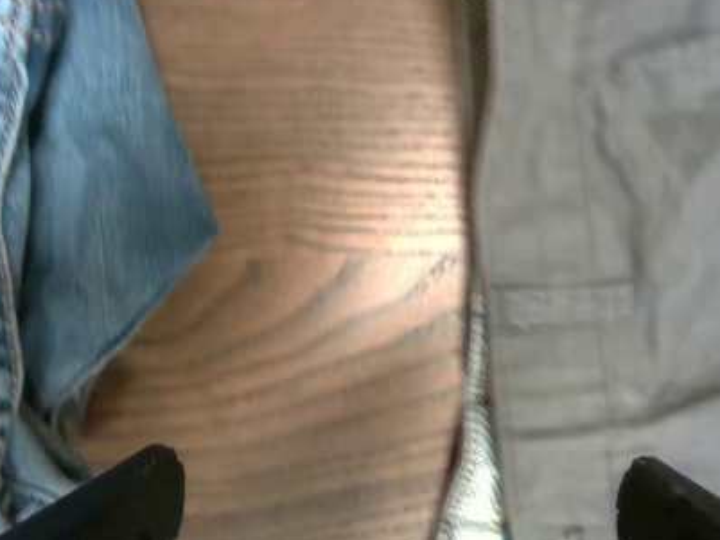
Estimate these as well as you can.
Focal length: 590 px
> How far away from the viewer does the spot at pixel (388, 406) sit?
(1) 116 mm (2) 191 mm
(2)
> Report the point-to-point distance between the spot at pixel (677, 291) and the spot at pixel (243, 400).
(1) 152 mm (2) 307 mm
(1)
> Which is at a greater distance from the camera, the spot at pixel (167, 121) or the spot at pixel (243, 400)?
(1) the spot at pixel (167, 121) (2) the spot at pixel (243, 400)
(2)
> Depth of the spot at pixel (677, 291) from the viewer?
(1) 334 mm (2) 114 mm (3) 195 mm
(3)
